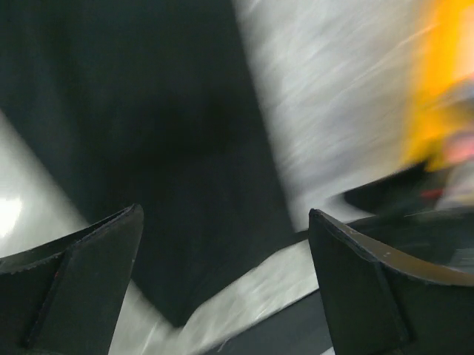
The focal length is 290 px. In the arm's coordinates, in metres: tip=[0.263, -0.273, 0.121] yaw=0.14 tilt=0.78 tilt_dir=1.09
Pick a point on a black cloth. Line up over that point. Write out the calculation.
Black cloth: at (170, 133)
Where the gripper would land: (163, 167)
Error right in the picture ≈ 0.008 m
Error up in the picture ≈ 0.028 m
Picture right, in the arm's axes = (cos(yaw), sin(yaw)) = (cos(0.14), sin(0.14)) = (0.990, 0.140)
Picture up, in the arm's axes = (-sin(yaw), cos(yaw)) = (-0.140, 0.990)
Move = error right * picture right + error up * picture up = 0.008 * (0.990, 0.140) + 0.028 * (-0.140, 0.990) = (0.004, 0.029) m
Goal = tip + move = (0.263, -0.273) + (0.004, 0.029) = (0.267, -0.244) m
Length of the move = sqrt(0.004^2 + 0.029^2) = 0.029 m
Lined up already (within 0.02 m)? 0.029 >= 0.02, so no
